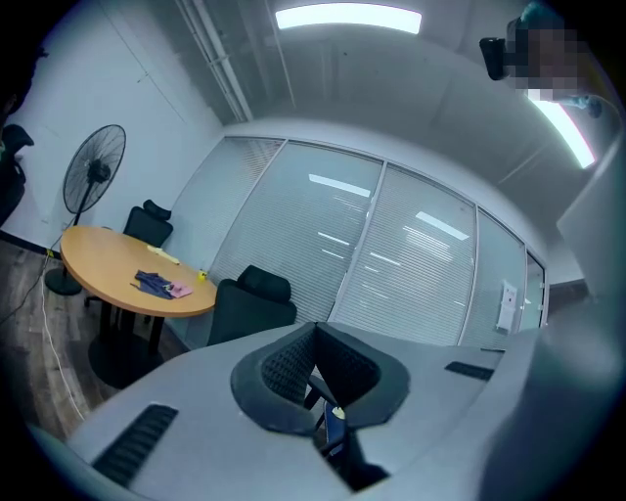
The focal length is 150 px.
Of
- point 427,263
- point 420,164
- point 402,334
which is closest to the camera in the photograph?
point 402,334

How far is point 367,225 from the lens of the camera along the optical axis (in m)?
1.140

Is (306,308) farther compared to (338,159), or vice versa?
(338,159)

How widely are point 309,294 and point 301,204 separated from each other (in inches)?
30.08

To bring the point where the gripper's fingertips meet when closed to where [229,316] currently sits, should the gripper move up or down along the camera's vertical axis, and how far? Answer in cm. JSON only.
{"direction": "down", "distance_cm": 32.4}

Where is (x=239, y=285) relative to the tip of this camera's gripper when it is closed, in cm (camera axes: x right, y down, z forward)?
(-47.3, 16.4, 74.2)

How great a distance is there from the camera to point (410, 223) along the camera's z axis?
1129 mm

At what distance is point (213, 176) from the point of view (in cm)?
146.6

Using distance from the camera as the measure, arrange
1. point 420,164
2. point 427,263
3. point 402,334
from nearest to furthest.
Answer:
point 402,334 → point 427,263 → point 420,164

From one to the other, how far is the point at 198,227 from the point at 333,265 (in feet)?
4.618

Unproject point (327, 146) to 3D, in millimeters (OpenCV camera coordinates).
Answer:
(145, -1127, 1399)

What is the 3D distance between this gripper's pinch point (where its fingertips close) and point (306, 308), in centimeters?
101.4

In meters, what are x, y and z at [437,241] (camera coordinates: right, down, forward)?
(1.082, -0.081, 1.067)

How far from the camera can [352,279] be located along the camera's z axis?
1.061m

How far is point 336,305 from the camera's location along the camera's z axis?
1.013m

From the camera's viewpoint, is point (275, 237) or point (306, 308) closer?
point (306, 308)

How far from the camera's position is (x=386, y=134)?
1.394 m

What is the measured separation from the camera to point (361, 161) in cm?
134.2

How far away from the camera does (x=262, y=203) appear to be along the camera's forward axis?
1.298m

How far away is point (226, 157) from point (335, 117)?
1.494 m

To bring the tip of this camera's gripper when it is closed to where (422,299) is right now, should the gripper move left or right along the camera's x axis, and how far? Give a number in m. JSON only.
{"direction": "right", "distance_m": 0.835}

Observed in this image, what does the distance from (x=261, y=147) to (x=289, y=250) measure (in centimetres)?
136.1

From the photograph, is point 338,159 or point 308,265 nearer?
point 308,265

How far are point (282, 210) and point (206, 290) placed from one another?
85.9 cm

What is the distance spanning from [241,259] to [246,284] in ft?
1.249

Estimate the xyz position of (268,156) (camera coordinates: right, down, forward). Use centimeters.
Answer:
(-50.8, -106.4, 145.9)

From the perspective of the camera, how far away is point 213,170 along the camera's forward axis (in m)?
1.495
